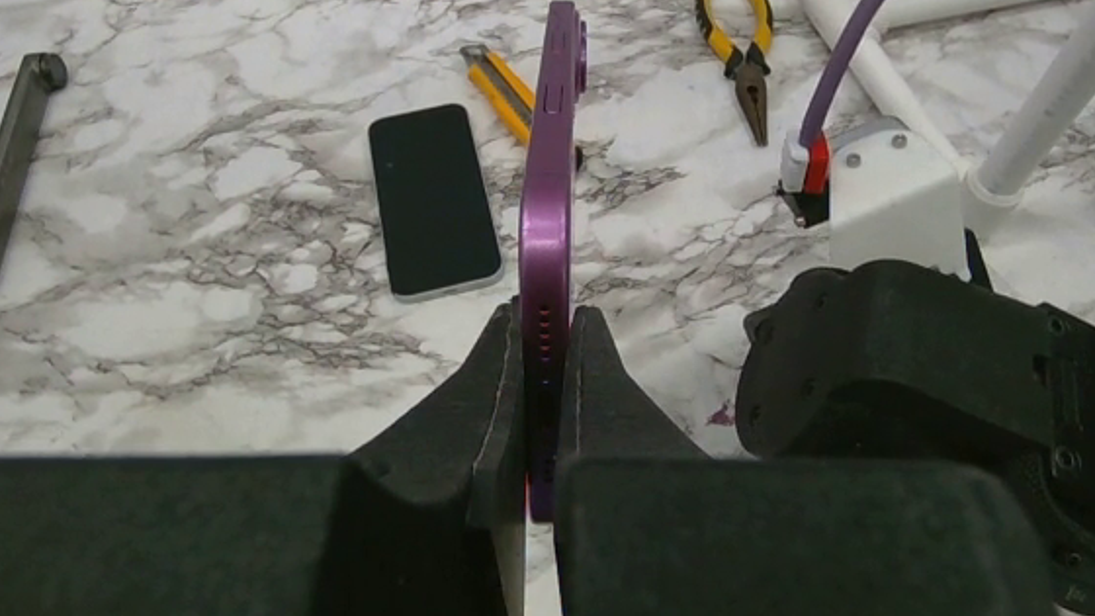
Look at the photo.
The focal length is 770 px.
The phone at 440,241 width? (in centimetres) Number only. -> 7.0
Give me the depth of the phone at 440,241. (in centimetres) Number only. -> 48.0
